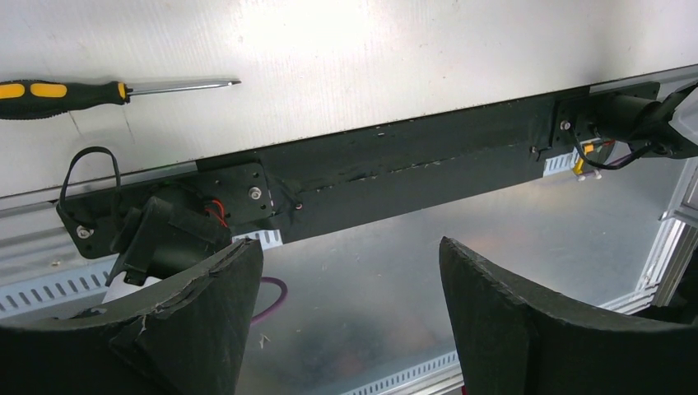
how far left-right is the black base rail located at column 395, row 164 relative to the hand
right by 52 mm
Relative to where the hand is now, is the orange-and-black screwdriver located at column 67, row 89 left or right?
left
